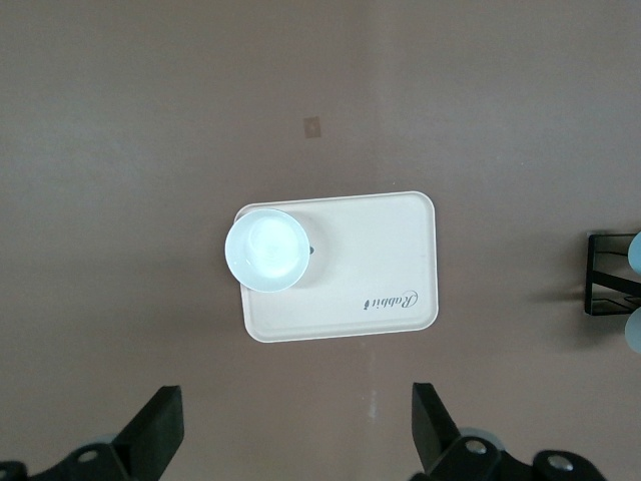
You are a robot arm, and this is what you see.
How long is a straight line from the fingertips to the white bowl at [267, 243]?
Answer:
434 mm
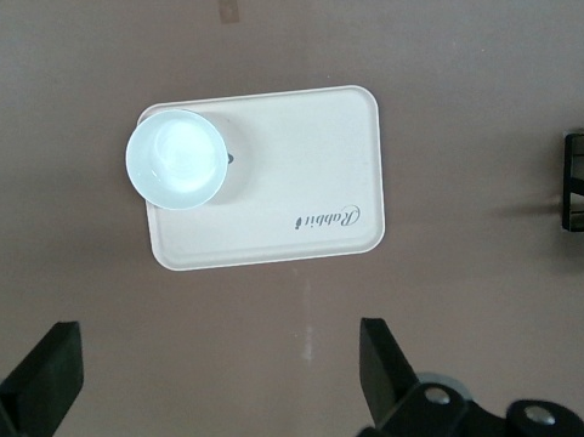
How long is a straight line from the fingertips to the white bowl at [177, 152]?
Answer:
439 mm
